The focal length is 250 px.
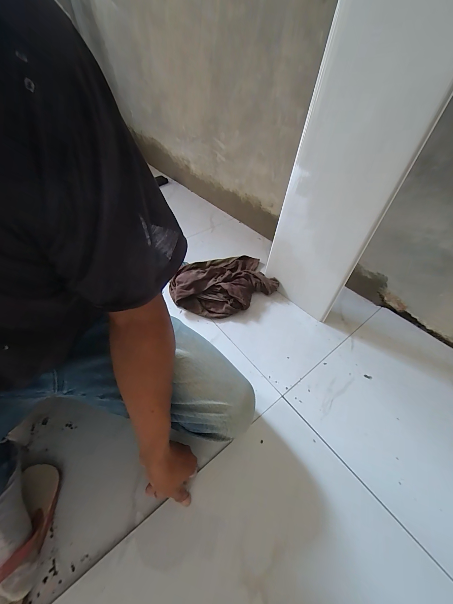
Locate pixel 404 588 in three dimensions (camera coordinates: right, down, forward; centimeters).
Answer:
(25.4, 40.7, 35.6)

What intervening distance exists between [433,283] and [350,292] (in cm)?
20.7

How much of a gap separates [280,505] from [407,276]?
1.878 feet

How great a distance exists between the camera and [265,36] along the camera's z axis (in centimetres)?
61.7

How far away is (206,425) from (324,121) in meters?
0.679

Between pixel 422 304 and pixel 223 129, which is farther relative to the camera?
pixel 223 129

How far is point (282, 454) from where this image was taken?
462 millimetres

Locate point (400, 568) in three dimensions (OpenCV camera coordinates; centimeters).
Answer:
(25.7, 39.3, 37.0)

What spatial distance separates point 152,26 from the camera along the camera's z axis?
85.9cm

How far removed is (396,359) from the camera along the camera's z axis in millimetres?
601

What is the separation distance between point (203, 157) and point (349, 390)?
3.123 ft

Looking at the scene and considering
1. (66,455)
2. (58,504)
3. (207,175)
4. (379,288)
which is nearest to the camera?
(58,504)

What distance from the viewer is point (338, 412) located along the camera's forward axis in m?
0.519

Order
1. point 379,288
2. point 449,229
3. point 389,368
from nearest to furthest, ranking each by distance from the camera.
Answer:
point 449,229 < point 389,368 < point 379,288

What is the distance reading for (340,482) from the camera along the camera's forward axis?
0.435m

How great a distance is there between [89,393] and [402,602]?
0.524m

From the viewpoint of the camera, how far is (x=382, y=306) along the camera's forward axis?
70.8 centimetres

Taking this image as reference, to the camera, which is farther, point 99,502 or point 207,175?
point 207,175

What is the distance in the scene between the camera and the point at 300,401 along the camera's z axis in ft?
1.737

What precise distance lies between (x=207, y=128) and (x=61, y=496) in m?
1.096

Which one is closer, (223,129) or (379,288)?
(379,288)

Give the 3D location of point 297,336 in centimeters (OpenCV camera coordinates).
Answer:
(17.9, 8.6, 63.2)

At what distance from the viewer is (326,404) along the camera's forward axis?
1.737ft
